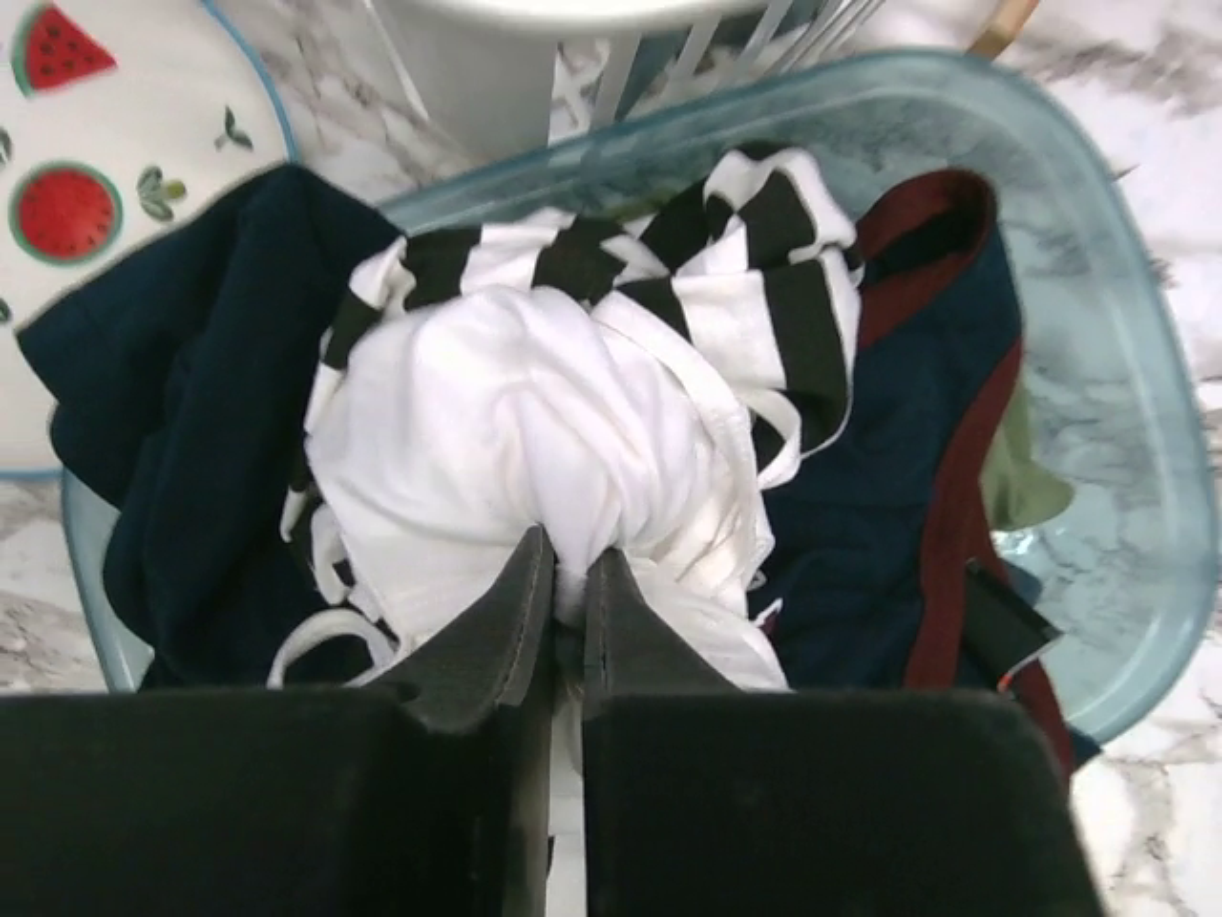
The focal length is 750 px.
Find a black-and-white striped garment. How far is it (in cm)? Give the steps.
Position in the image: (745, 262)
Edges: (358, 270), (857, 326)
Span in the image = √((857 - 358)² + (326 - 270)²) = 502 px
True span ≈ 12.3 cm
Distance = focal length × true span / span in the image = 750 × 12.3 / 502 = 18.4 cm
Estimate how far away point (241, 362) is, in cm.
20.3
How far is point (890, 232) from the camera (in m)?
0.250
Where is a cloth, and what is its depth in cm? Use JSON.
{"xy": [558, 371], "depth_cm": 14.9}
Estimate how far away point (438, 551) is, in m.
0.151
